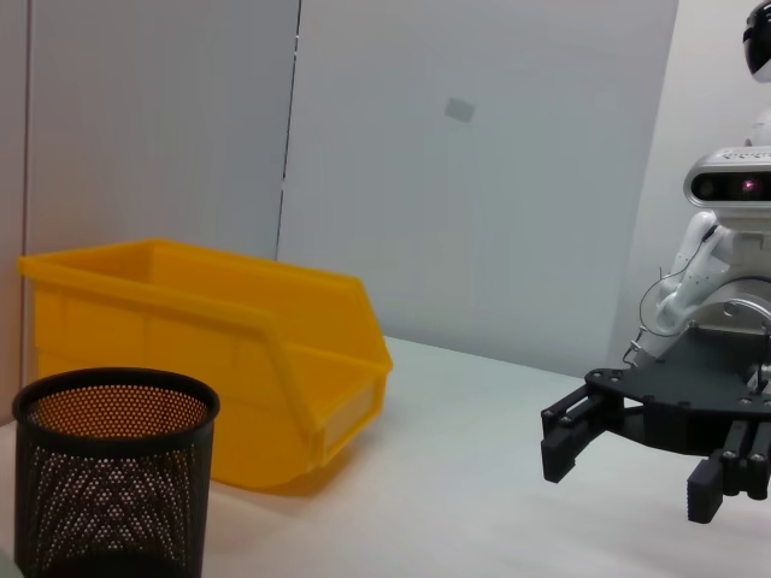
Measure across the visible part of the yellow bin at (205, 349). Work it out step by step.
Real span ≈ 24.0 cm
Edges: (31, 329), (382, 399)
Span in the image = √((382 − 31)² + (399 − 329)²) = 358 px
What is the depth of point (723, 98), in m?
2.100
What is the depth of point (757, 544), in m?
0.473
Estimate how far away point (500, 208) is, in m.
0.799
